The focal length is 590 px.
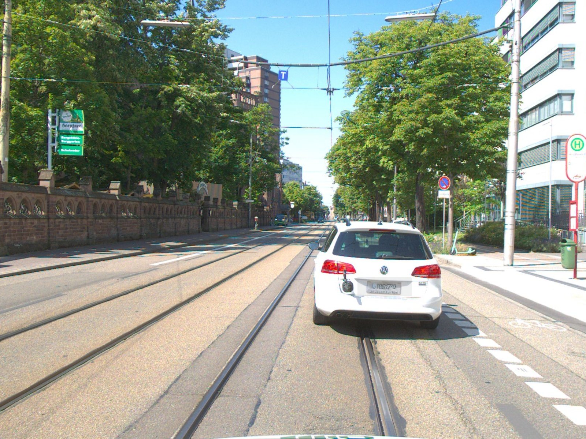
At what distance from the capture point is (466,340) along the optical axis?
761 cm

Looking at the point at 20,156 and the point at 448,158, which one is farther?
the point at 448,158

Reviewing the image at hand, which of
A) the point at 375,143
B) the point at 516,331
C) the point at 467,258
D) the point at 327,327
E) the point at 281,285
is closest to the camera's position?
the point at 327,327

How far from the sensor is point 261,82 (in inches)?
810

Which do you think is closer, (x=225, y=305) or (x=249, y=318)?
(x=249, y=318)

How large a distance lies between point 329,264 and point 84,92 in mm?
21466

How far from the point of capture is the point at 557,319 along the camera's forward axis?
980 cm

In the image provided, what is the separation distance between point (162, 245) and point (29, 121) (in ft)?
28.9

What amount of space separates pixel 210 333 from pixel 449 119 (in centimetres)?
2083

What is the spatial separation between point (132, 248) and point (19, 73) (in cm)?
820

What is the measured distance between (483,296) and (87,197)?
18.5 meters

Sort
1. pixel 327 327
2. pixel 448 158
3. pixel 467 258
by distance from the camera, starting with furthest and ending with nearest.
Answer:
pixel 448 158, pixel 467 258, pixel 327 327

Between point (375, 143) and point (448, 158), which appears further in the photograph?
point (375, 143)

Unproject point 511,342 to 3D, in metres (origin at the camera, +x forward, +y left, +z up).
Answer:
(7.62, -2.82, -1.51)

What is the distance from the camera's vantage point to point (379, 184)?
185 feet

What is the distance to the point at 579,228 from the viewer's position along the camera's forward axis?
3171 cm

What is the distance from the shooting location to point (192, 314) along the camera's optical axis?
9131 mm

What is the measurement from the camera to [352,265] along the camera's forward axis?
758cm

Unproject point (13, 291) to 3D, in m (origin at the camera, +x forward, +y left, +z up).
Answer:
(11.56, 5.45, -1.33)

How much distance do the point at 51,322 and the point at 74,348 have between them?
5.89 ft

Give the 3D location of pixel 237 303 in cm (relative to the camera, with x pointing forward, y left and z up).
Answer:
(1043, 99, -141)

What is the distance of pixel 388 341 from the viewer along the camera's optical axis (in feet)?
24.2

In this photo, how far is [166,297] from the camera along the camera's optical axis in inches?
439
